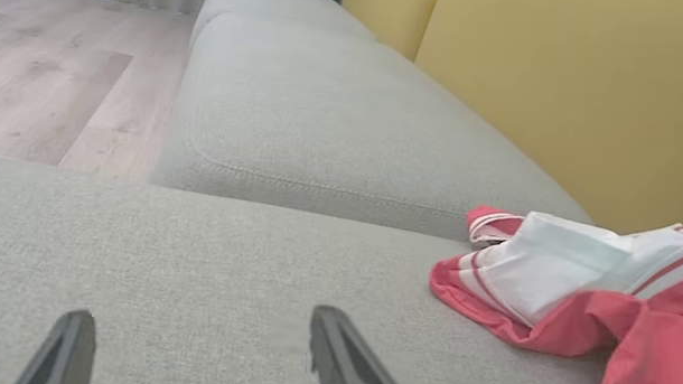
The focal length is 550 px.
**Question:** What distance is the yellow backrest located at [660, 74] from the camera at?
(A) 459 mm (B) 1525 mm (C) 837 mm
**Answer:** C

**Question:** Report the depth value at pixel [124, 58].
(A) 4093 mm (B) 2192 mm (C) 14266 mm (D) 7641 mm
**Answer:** B

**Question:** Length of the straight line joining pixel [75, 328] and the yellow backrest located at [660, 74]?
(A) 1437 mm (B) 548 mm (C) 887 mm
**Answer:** C

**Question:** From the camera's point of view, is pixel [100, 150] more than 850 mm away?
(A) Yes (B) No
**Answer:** A

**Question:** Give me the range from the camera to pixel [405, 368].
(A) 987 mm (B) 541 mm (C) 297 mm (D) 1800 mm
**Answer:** C

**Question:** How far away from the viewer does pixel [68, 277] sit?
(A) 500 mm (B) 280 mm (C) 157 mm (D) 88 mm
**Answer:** B

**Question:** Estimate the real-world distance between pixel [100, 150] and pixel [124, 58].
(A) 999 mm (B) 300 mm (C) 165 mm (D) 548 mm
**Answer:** A

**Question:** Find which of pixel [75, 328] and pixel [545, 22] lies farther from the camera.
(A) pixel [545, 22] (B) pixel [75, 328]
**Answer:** A

